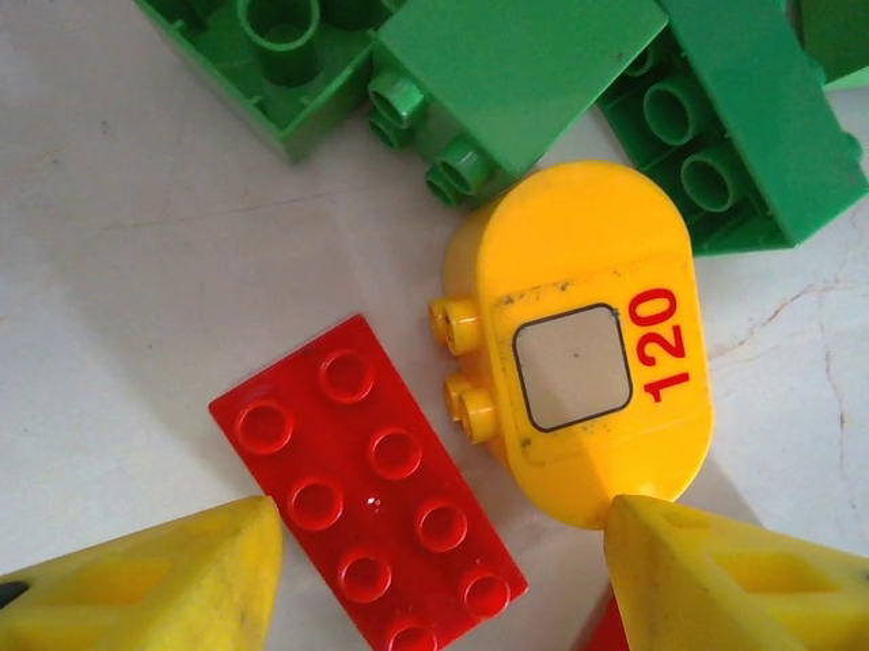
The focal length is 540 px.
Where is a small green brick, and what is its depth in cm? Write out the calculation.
Location: (720, 111)
Edge pixels: (669, 24), (802, 240)
Size in the image = √((802 − 669)² + (240 − 24)²) = 254 px
True size ≈ 4.5 cm
Distance = focal length × true size / size in the image = 540 × 4.5 / 254 = 9.6 cm
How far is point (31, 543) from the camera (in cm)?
10.7
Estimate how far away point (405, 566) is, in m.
0.099
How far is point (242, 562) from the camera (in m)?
0.078
